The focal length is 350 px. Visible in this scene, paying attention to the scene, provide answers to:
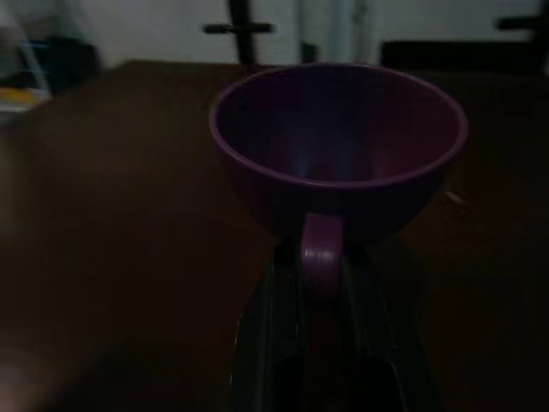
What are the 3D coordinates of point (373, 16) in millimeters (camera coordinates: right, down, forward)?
(291, -545, 1021)

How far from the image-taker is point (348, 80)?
0.152m

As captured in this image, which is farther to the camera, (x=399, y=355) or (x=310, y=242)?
(x=310, y=242)

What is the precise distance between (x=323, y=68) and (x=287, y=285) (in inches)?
4.17

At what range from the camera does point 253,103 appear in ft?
0.489

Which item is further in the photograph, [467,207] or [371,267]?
[467,207]

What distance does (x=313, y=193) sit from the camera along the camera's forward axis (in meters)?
0.090

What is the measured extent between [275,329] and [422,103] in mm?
107

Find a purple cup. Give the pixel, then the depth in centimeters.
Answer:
(340,145), 17.1 centimeters

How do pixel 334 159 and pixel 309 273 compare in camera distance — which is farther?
pixel 334 159

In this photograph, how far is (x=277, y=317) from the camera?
0.238 ft

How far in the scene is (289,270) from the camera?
0.086 m

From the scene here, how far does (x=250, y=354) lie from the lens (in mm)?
67

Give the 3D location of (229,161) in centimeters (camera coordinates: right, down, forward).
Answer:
(-1.4, -1.2, 10.7)

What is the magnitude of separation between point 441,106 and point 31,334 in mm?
232

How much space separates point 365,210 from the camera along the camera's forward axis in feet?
0.304

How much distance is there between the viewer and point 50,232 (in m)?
0.258
